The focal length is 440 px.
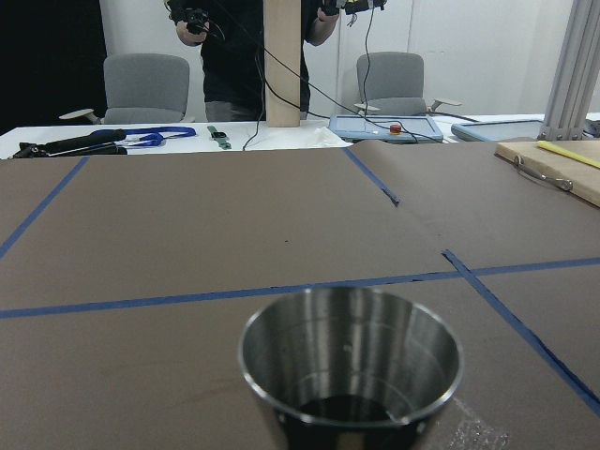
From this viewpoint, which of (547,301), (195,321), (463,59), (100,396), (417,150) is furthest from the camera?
(463,59)

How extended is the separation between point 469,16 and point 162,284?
2.759m

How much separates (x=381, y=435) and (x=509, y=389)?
0.433ft

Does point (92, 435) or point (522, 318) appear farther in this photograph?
point (522, 318)

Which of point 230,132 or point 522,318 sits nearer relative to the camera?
point 522,318

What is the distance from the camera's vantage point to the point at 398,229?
45.5 centimetres

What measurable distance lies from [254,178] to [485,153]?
0.380 m

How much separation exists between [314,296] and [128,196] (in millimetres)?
362

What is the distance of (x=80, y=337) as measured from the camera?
298 millimetres

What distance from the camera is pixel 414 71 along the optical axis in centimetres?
247.0

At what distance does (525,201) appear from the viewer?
52.6cm

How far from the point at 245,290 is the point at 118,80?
6.698 feet

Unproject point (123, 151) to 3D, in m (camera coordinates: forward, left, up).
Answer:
(0.981, 0.399, 0.171)

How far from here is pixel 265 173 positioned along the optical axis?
60.5 cm

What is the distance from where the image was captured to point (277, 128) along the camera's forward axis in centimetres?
127.3

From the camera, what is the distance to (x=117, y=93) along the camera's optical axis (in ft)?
6.835

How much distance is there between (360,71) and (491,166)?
185.9 centimetres

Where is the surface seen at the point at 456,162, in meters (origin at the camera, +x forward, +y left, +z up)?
(0.661, -0.236, 0.098)

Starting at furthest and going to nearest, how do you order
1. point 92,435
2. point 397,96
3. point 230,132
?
point 397,96 > point 230,132 > point 92,435

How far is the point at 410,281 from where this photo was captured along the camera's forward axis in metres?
0.367

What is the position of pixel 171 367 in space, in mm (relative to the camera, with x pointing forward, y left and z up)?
(274, 81, -88)

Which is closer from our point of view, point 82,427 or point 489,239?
point 82,427

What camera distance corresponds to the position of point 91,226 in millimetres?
452
